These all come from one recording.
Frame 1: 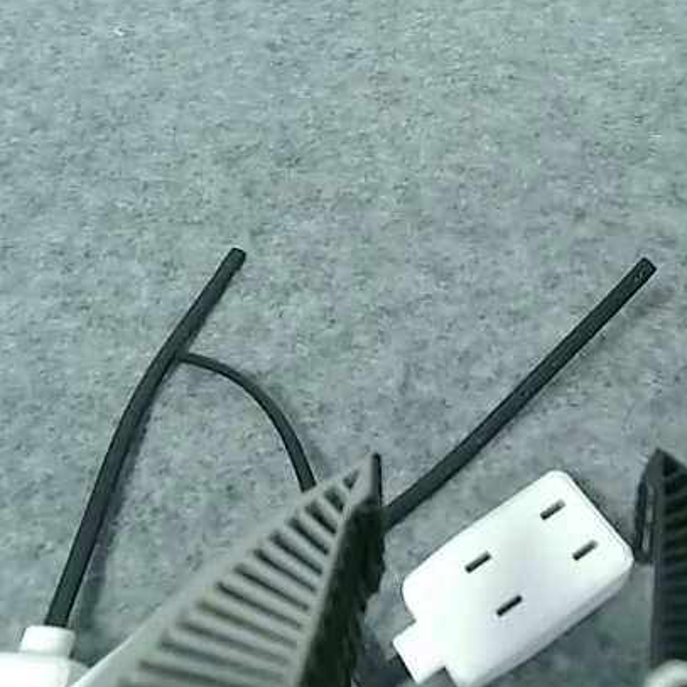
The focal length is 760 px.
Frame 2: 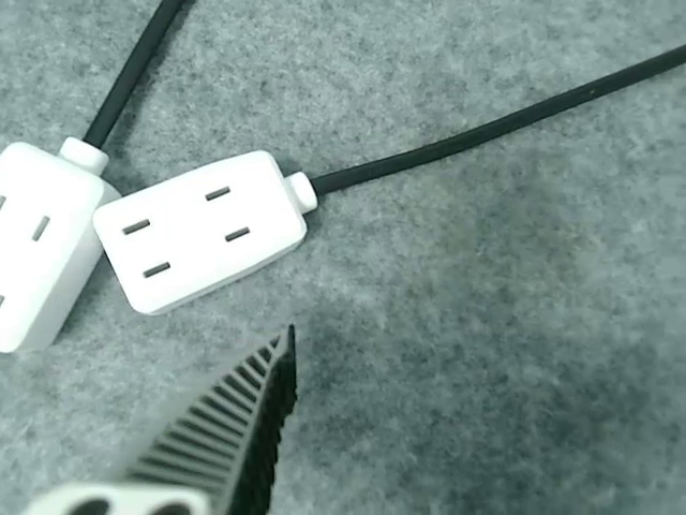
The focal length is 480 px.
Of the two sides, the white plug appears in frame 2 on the left.
